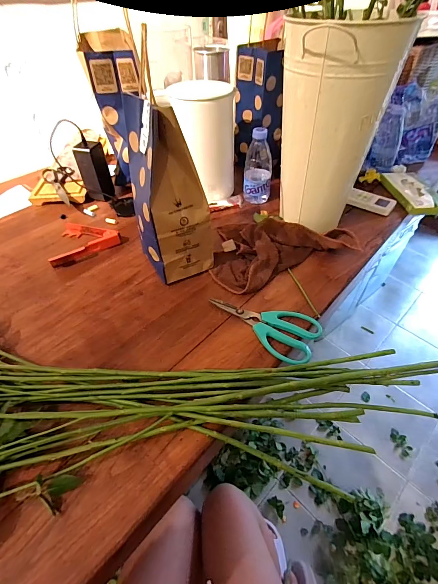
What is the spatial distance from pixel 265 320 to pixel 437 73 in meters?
1.010

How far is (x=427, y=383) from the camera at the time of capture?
47.26 inches

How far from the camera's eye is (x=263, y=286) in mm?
540

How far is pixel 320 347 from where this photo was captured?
1.345 metres

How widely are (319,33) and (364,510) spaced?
3.807 ft

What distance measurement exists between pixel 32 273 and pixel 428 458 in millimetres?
1298

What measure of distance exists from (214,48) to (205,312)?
0.781m

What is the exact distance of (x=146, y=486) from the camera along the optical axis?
33.3 cm

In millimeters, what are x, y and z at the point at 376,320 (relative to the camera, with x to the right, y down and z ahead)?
(751, 136, 1442)

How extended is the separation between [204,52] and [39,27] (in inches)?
27.66

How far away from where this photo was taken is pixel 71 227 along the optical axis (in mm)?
665

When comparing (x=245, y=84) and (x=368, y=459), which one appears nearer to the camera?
(x=245, y=84)

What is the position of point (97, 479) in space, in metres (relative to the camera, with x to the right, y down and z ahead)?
(-0.135, 0.209, 0.338)

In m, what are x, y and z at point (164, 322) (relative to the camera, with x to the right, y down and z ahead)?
(-0.090, 0.050, 0.493)

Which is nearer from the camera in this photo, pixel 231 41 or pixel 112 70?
pixel 112 70

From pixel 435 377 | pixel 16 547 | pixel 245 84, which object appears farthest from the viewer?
pixel 435 377

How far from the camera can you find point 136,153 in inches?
18.52

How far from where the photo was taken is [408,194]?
2.376 ft

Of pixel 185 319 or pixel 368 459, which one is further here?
pixel 368 459

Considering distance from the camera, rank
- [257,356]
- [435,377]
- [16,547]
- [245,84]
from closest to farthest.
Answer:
[16,547]
[257,356]
[245,84]
[435,377]

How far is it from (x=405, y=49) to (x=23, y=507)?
741 millimetres

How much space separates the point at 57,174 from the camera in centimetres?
79.7

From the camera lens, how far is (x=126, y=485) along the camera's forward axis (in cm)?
33.4
